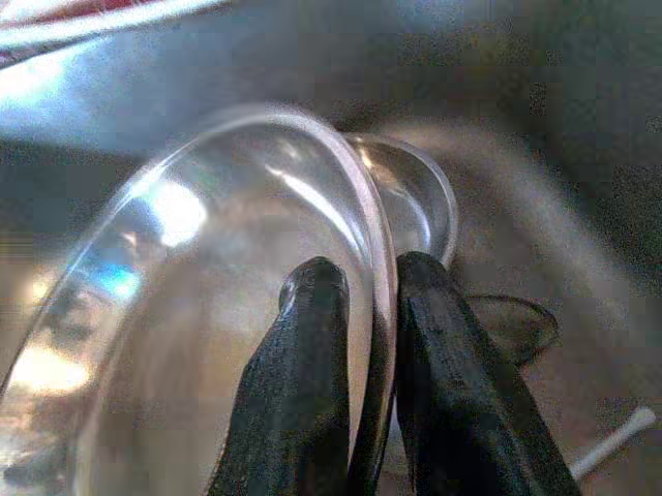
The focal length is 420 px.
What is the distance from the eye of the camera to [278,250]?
0.476 ft

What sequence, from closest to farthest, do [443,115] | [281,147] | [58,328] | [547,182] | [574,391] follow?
[281,147]
[58,328]
[574,391]
[547,182]
[443,115]

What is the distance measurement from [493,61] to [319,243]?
183 millimetres

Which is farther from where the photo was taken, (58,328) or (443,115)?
(443,115)

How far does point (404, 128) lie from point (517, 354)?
159 mm

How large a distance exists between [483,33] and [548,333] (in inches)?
6.75

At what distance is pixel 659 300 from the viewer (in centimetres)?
19.1

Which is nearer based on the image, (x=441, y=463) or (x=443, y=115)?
(x=441, y=463)

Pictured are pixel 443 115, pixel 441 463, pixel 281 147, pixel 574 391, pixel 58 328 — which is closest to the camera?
pixel 441 463

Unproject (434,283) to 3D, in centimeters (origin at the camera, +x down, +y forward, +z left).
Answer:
(0.8, 7.8, -1.9)

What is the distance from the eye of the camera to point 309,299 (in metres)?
0.077

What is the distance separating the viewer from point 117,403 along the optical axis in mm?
166

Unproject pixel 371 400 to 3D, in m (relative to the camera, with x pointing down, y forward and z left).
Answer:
(0.027, 0.071, -0.007)

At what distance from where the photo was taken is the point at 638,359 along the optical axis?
0.641 ft

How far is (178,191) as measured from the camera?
0.175m

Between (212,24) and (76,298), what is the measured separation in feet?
0.503

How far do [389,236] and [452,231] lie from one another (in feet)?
0.581

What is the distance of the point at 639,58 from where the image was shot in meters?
0.169

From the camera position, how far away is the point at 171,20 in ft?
0.706

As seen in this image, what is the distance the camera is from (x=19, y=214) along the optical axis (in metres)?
0.263

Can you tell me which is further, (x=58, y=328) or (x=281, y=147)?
(x=58, y=328)

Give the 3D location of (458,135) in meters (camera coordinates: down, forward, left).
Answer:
(-0.071, 0.279, -0.085)
